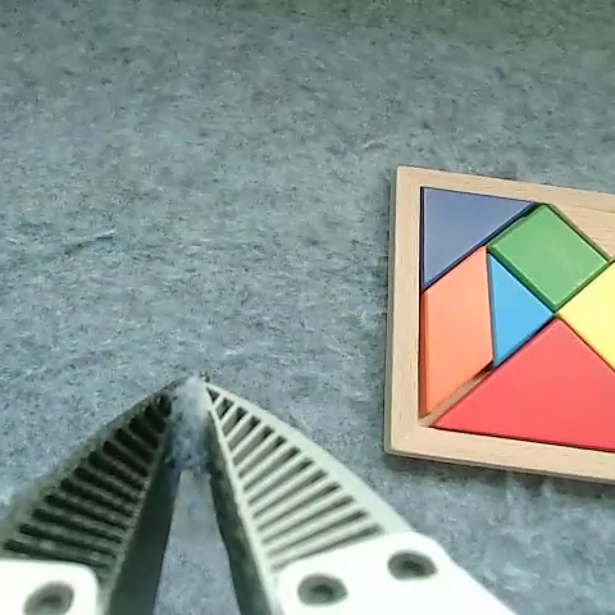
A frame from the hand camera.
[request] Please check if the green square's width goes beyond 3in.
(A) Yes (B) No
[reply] (B)
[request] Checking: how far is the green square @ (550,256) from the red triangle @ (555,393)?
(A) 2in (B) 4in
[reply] (A)
